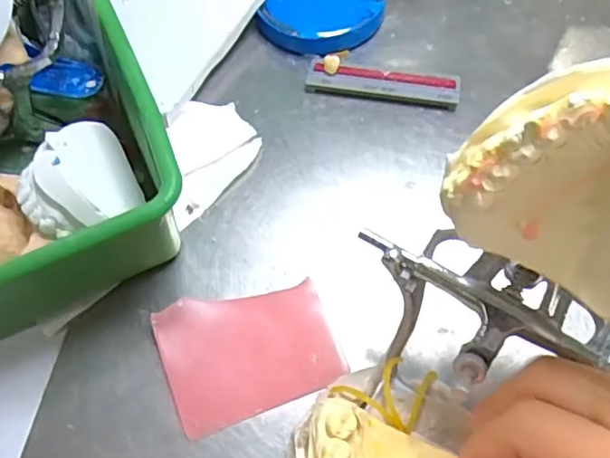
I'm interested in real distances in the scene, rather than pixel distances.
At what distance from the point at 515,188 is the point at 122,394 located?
18.8 cm

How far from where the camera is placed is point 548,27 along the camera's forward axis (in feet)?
1.141

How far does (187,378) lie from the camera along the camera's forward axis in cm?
25.5

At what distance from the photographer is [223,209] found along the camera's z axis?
0.973 ft

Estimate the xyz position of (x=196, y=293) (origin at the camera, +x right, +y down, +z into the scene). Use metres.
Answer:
(-0.050, 0.030, 0.275)

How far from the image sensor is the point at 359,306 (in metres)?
0.271

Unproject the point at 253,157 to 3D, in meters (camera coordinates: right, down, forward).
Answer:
(-0.027, -0.037, 0.308)

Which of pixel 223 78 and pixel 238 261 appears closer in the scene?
pixel 238 261

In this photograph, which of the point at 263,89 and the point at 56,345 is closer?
the point at 56,345

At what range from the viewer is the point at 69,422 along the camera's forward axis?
0.830ft

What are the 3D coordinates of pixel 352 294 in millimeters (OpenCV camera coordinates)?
(22, 30, 273)

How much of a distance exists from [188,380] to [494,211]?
156mm

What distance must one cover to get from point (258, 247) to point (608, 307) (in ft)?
0.539

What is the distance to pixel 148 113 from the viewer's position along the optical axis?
0.241 metres

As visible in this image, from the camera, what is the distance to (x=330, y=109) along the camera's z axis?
1.063 feet

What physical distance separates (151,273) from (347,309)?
9.4 centimetres

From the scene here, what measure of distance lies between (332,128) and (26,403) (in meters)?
0.197

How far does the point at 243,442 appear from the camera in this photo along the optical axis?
0.810ft

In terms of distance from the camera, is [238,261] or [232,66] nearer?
[238,261]

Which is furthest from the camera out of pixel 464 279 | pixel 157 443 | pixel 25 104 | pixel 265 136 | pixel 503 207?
pixel 265 136

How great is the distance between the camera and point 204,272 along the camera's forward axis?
11.05 inches

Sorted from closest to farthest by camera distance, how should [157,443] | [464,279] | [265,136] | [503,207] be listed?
[503,207] → [464,279] → [157,443] → [265,136]

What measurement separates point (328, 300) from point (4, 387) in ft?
0.487
